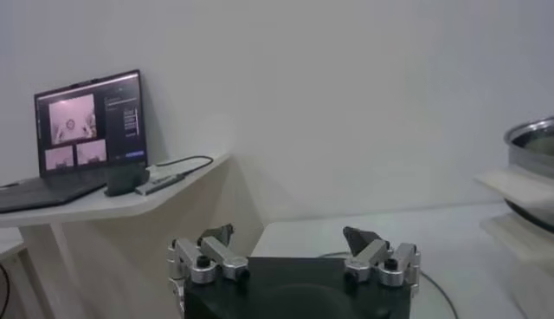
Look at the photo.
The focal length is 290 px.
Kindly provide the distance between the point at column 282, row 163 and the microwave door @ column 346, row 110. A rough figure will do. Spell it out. microwave door not found
Which of the point at column 291, row 79 and the laptop is the camera farther from? the laptop
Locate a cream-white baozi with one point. no cream-white baozi in this image
Nearer to camera: the point at column 121, row 284, or the point at column 397, row 69? the point at column 397, row 69
